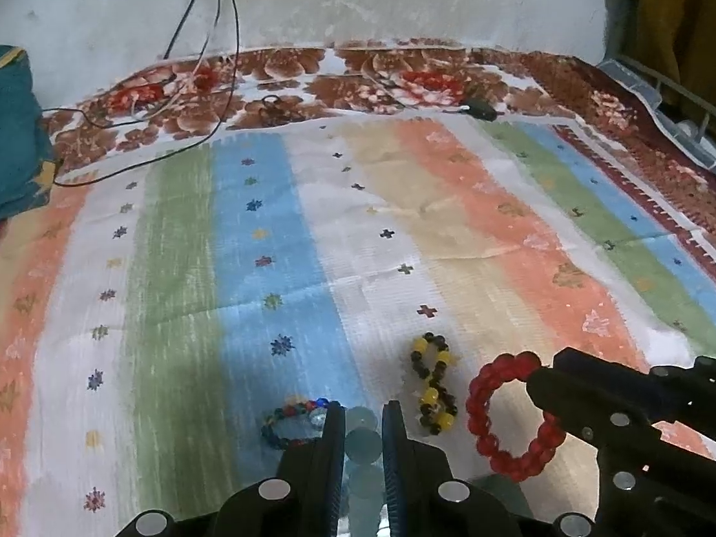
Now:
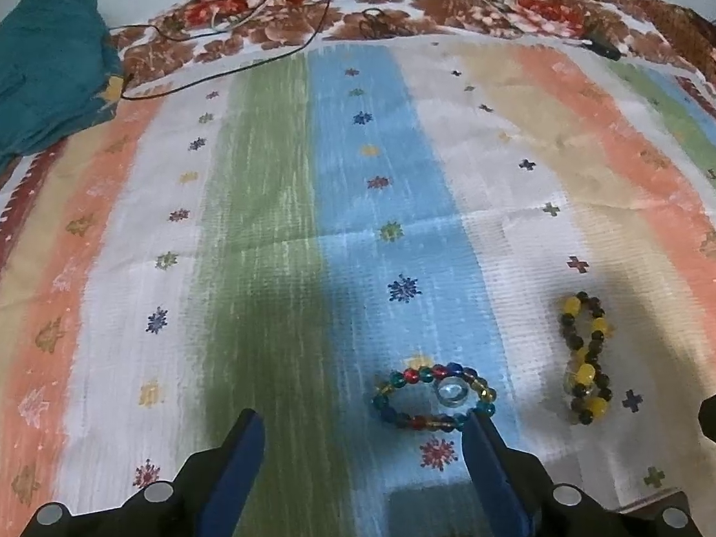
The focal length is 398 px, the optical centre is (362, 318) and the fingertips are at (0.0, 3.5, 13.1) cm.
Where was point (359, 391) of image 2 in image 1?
[251, 426]
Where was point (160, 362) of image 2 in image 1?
[99, 415]
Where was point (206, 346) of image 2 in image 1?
[134, 400]
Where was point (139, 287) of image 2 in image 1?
[78, 356]
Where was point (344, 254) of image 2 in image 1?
[236, 322]
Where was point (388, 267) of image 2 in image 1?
[270, 329]
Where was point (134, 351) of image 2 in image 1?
[77, 407]
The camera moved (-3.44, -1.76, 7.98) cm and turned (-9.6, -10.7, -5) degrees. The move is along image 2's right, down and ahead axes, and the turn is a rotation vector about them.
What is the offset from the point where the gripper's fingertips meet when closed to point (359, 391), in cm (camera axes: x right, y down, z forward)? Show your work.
Same point in image 1: (251, 426)
Lens distortion: too large to triangulate
Depth by eye ≈ 24.7 cm
Right of the camera = (x - centre x) * depth / focal length = (359 - 362) * 24.7 / 398 = -0.2 cm
Down from the camera = (y - centre y) * depth / focal length = (391 - 318) * 24.7 / 398 = 4.5 cm
Offset = (right, down, depth) - fingertips = (-0.2, 4.5, 24.7) - (0.0, 3.5, 13.1) = (-0.2, 1.0, 11.6) cm
If I closed now, would that point be between the fingertips? no
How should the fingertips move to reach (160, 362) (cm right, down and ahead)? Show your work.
Same point in image 1: (99, 415)
Lens distortion: too large to triangulate
Depth by eye ≈ 26.0 cm
Right of the camera ≈ -14.6 cm
Down from the camera ≈ 3.2 cm
Offset = (right, down, depth) - fingertips = (-14.6, 3.2, 26.0) - (0.0, 3.5, 13.1) = (-14.6, -0.3, 12.9) cm
If I closed now, would that point be between the fingertips? no
